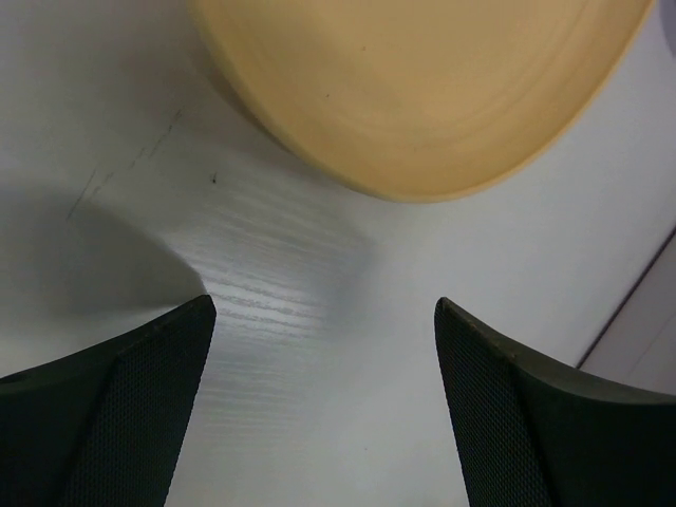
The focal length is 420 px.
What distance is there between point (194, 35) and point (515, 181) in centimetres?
17.2

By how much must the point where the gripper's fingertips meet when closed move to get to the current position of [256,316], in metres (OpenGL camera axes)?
(-0.027, -0.008, -0.021)

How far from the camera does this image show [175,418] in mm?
118

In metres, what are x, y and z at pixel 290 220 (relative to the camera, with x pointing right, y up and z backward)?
(-0.018, 0.014, -0.158)

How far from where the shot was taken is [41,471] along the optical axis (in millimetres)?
66

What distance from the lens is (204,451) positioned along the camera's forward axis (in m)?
0.191

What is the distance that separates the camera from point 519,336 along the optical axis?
306 mm

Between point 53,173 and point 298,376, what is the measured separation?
0.133m

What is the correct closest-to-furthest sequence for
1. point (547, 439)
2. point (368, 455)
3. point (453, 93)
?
point (547, 439)
point (453, 93)
point (368, 455)

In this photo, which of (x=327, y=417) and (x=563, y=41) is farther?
(x=327, y=417)

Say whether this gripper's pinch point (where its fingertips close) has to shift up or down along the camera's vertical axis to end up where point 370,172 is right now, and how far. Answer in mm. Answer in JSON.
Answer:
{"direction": "up", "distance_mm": 46}

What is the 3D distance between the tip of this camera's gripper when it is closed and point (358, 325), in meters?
0.062

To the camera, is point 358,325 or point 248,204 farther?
point 358,325

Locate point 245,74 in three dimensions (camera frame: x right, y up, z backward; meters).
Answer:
(-0.025, 0.049, -0.111)

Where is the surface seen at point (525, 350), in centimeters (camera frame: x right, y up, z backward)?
(4.2, -2.1, -9.3)

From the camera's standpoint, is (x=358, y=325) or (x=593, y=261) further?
(x=593, y=261)

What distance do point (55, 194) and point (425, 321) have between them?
7.21 inches

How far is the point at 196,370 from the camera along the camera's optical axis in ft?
0.439

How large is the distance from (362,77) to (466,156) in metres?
0.057

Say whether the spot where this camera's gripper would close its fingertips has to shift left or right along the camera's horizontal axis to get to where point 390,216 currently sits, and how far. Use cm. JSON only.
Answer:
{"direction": "right", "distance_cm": 2.9}

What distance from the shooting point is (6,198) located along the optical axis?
0.359ft

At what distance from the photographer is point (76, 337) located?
0.446 feet

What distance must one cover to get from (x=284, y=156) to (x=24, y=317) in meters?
0.096

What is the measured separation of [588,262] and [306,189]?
25.5 cm

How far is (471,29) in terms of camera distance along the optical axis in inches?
6.27

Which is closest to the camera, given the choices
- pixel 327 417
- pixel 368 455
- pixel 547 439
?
pixel 547 439

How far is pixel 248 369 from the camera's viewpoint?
181mm
